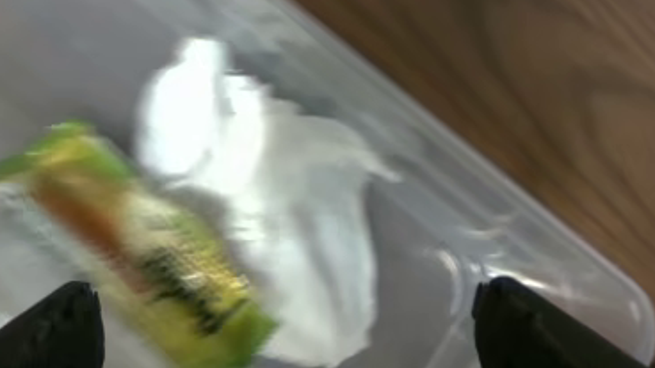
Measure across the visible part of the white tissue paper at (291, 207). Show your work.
Actual size ≈ 15.8 cm
Opposite edges: (184, 42), (369, 327)
Size in pixels = √((369 − 184)² + (327 − 42)²) = 340 px
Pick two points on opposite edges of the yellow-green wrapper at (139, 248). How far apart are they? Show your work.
Actual size ≈ 13.0 cm
Opposite edges: (32, 148), (252, 355)
Size in pixels = √((252 − 32)² + (355 − 148)²) = 302 px
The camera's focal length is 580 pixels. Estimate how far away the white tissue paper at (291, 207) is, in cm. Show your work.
Depth = focal length × actual size ÷ size in pixels = 580 × 15.8 ÷ 340 = 27.0 cm
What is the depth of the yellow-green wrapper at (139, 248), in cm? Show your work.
Depth = focal length × actual size ÷ size in pixels = 580 × 13.0 ÷ 302 = 25.0 cm
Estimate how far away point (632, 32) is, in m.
0.337
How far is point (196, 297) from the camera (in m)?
0.226
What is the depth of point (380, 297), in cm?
28.1
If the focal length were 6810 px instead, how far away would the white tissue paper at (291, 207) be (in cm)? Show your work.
Depth = focal length × actual size ÷ size in pixels = 6810 × 15.8 ÷ 340 = 316.5 cm
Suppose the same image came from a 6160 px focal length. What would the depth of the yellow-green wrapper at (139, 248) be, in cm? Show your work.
Depth = focal length × actual size ÷ size in pixels = 6160 × 13.0 ÷ 302 = 265.2 cm
